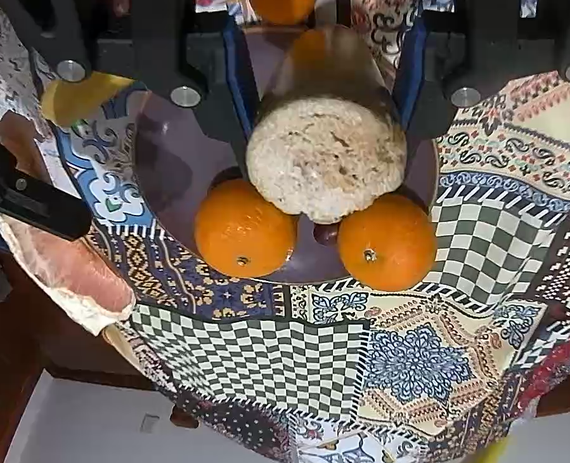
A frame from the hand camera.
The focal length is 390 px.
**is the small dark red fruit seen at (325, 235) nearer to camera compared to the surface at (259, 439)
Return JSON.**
{"estimate": true}

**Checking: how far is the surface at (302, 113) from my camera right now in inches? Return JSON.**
{"estimate_in": 3.4}

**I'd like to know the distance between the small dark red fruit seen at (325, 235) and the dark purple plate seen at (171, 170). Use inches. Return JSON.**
{"estimate_in": 4.5}

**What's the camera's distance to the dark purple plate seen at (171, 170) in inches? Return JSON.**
{"estimate_in": 10.1}

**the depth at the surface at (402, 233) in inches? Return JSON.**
{"estimate_in": 8.6}

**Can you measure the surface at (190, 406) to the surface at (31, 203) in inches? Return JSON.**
{"estimate_in": 20.8}

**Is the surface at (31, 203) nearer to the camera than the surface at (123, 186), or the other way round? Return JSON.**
{"estimate": "surface at (31, 203)"}

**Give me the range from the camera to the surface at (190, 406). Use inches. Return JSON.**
{"estimate_in": 22.4}

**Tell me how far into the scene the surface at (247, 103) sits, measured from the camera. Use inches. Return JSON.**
{"estimate_in": 3.6}

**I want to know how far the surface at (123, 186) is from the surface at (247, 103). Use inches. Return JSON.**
{"estimate_in": 8.7}

